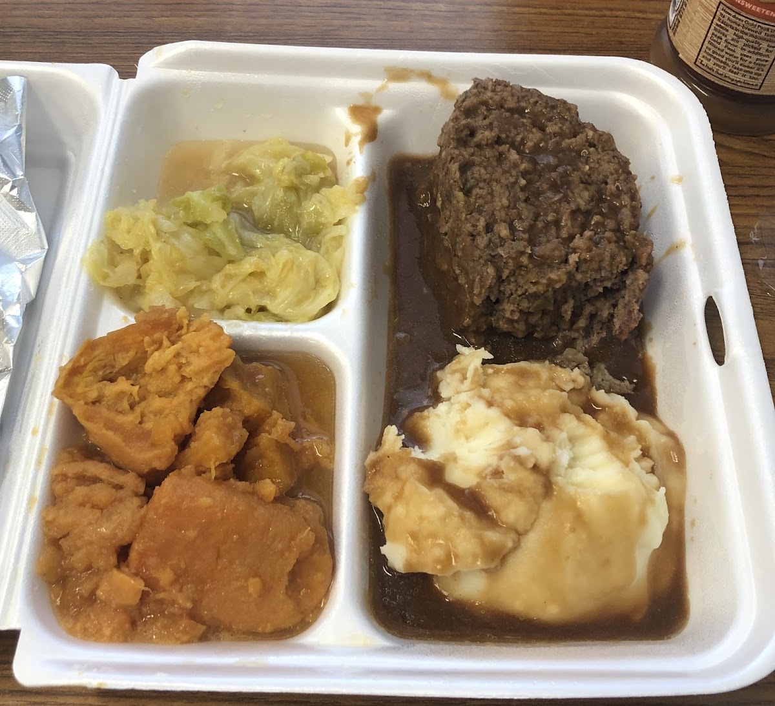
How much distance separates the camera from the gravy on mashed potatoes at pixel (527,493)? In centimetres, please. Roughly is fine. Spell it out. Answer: twenty-four centimetres
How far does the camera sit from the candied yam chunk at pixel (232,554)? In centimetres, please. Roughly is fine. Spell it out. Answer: twenty-three centimetres
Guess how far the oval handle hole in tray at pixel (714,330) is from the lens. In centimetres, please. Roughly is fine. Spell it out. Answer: twenty-eight centimetres
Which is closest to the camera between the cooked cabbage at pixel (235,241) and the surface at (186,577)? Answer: the surface at (186,577)
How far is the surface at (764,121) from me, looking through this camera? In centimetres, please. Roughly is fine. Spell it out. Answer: thirty-two centimetres
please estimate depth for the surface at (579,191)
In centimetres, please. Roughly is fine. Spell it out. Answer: twenty-seven centimetres
